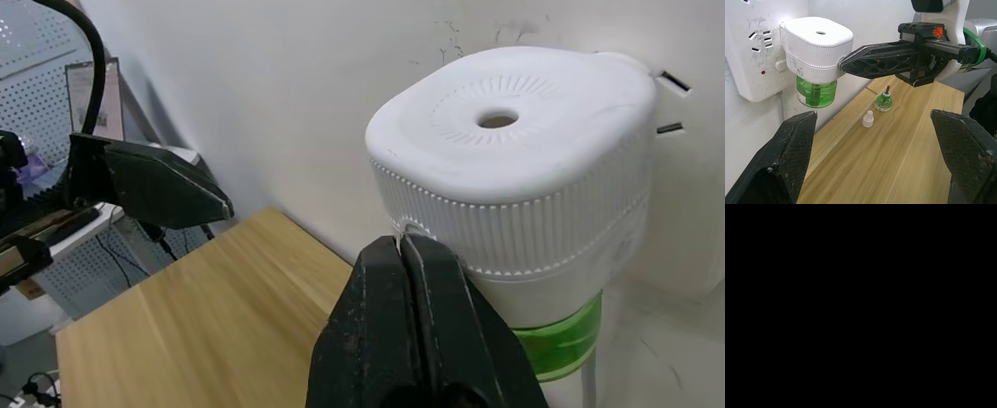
Prompt: Depth check: is the surface at (977, 125) in front of the white cap @ (868, 119) from the camera's point of view? Return a boolean.
Response: True

Prompt: Tell me: the green liquid bottle @ (816, 91) or the small green bottle @ (883, 100), which is nearer the camera?
Response: The green liquid bottle is closer.

Prompt: For this photo, is the surface at (761, 19) or the surface at (825, 155) closer to the camera?
Response: The surface at (761, 19), I think.

Prompt: Quick one: depth of the surface at (960, 22)? Report lengths in mm.
Response: Roughly 150 millimetres from the viewpoint.

